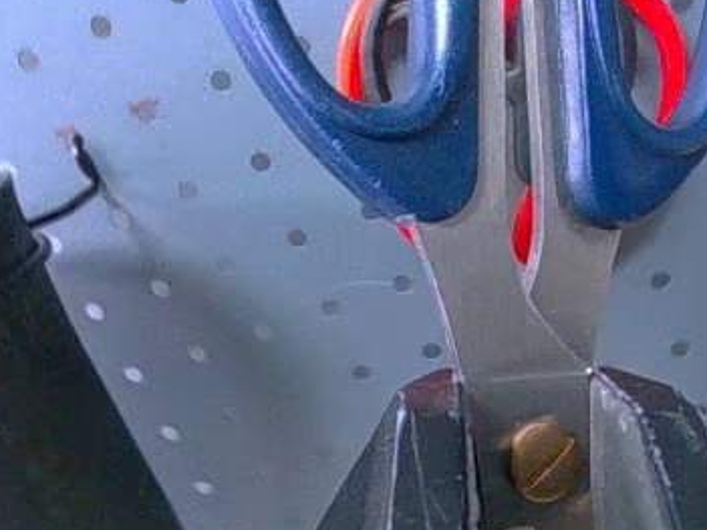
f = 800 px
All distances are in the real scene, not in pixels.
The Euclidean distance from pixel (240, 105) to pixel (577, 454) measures 6.1 in.
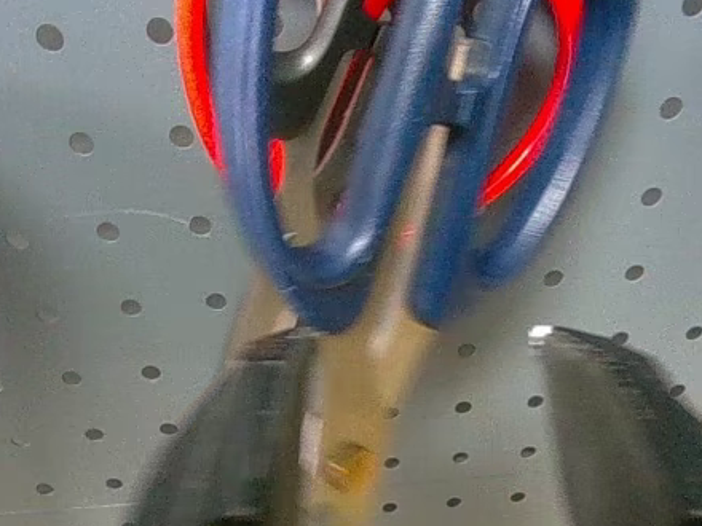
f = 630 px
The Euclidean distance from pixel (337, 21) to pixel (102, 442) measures 6.2 in.
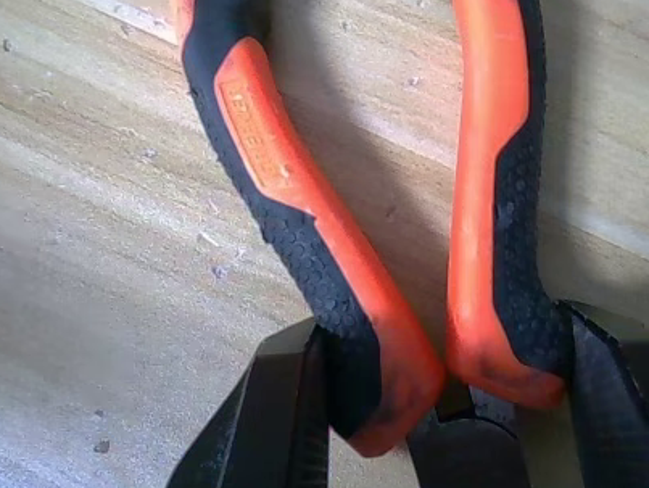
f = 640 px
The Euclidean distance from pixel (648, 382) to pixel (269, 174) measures 2.4 in.
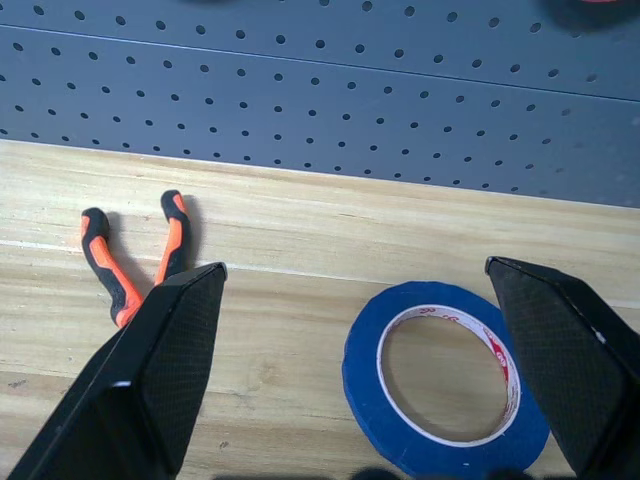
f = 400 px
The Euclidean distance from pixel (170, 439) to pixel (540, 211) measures 12.4 in.
